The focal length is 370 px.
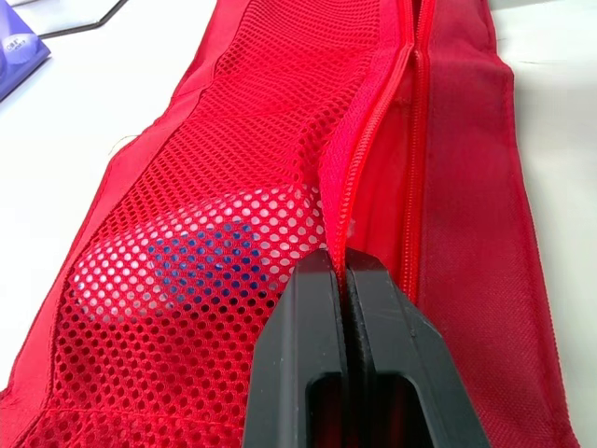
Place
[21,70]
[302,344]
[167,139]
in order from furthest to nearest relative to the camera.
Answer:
1. [21,70]
2. [167,139]
3. [302,344]

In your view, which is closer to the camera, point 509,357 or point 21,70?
point 509,357

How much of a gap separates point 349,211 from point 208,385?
6.2 centimetres

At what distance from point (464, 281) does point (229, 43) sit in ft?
0.614

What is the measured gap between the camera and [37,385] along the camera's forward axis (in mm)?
117

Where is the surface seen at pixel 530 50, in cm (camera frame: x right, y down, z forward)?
(10.8, -8.2, 17.1)

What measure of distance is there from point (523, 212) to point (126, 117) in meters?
0.231

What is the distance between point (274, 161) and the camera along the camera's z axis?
0.447 feet

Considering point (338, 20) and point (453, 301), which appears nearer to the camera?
point (453, 301)

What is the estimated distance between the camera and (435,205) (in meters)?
0.128

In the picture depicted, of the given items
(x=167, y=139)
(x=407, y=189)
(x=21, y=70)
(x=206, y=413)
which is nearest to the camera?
(x=206, y=413)

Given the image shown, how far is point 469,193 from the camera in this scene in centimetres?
12.9

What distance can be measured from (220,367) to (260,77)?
0.144m

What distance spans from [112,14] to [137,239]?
35.9 cm

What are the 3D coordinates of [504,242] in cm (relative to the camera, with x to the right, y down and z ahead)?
(6.6, 0.5, 11.8)

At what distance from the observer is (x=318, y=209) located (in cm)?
11.3

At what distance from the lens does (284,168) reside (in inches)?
5.10

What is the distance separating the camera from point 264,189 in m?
0.123

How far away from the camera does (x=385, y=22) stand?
17.8 cm

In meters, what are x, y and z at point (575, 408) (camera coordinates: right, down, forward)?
(0.070, 0.046, 0.092)

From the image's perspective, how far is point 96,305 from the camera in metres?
0.121

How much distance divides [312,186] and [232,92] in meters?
0.094
